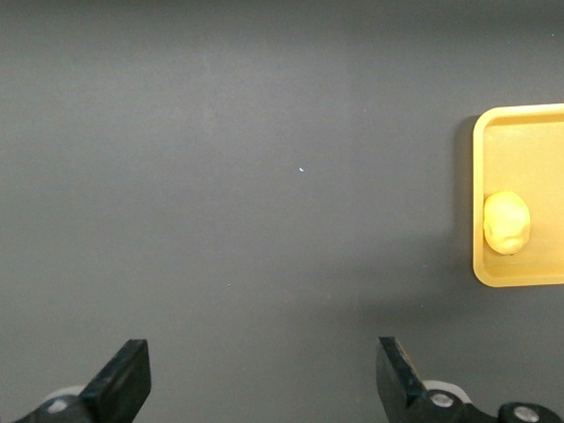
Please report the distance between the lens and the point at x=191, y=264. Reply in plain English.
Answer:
From the viewpoint of this photo, the point at x=191, y=264 is 62.2cm away.
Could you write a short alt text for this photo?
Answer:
A rounded yellow object sits in a yellow tray on a grey surface, with black gripper fingers below.
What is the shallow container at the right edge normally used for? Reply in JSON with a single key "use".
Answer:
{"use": "holding or carrying items"}
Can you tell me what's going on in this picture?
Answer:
Two black gripper fingers reach in from the bottom over a mostly bare grey surface, with a yellow tray holding a lumpy yellow object at the right.
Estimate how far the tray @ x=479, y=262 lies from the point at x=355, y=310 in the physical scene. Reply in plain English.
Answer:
The direct distance between the point at x=355, y=310 and the tray @ x=479, y=262 works out to 20.0cm.
